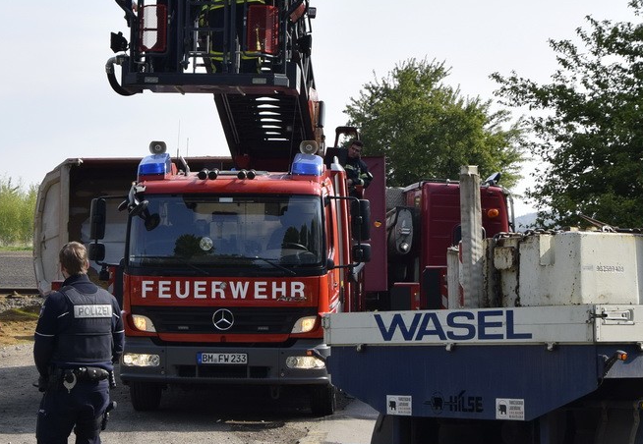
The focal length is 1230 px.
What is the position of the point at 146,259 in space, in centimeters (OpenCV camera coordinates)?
(-191, 41, 1349)

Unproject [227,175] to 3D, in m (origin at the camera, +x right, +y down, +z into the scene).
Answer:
(-1.06, -0.53, 13.89)

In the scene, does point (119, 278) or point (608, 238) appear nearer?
point (608, 238)

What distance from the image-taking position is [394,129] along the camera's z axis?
55.3m

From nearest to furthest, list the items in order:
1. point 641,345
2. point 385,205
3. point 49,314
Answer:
point 641,345
point 49,314
point 385,205

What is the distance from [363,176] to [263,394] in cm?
321

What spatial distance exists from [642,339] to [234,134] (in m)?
10.5

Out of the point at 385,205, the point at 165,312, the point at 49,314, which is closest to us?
the point at 49,314

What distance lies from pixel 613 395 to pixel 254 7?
804 centimetres

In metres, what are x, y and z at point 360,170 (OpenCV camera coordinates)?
(0.52, -0.69, 16.32)

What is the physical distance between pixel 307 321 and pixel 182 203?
191 cm

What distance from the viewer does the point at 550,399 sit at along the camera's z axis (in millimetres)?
6564

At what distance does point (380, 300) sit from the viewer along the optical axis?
17261 millimetres

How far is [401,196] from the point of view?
18565 millimetres

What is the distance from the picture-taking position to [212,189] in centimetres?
1363

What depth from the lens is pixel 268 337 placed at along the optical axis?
13316 mm

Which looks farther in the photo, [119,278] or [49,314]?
[119,278]

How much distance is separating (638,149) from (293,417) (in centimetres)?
630

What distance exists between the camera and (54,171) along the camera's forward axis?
54.4ft

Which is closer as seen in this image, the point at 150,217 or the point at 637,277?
the point at 637,277

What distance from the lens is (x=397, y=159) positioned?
178 ft

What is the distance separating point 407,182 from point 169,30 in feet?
133

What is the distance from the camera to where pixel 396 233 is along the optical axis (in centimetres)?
1726
